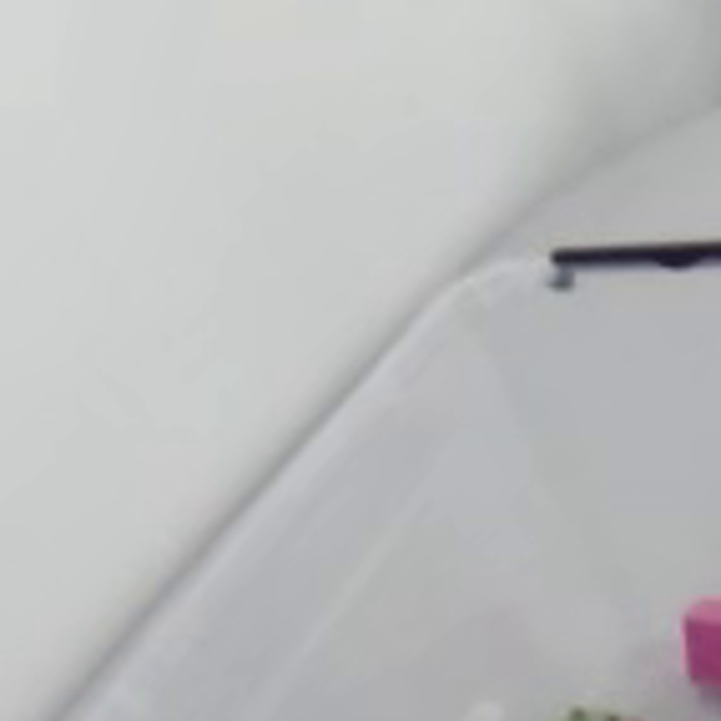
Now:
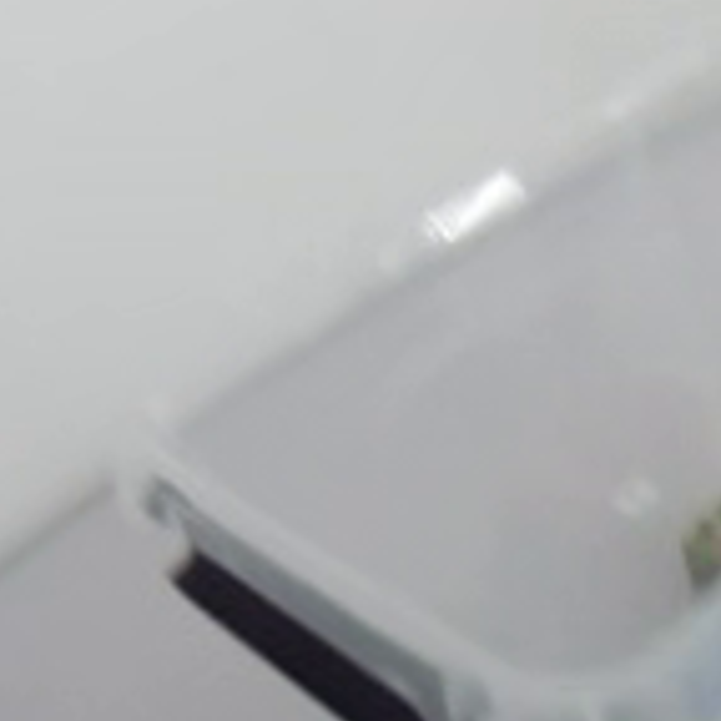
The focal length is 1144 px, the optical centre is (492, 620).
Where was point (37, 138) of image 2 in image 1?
out of view
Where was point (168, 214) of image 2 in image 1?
out of view
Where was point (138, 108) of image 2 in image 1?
out of view
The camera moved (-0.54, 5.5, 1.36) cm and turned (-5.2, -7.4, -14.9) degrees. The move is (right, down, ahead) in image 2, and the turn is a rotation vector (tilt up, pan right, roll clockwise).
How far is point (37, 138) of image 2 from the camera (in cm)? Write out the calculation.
Same point in image 1: out of view, so can't triangulate
Estimated depth: about 51.7 cm
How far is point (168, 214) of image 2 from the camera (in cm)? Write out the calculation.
Same point in image 1: out of view, so can't triangulate
Estimated depth: about 58.2 cm
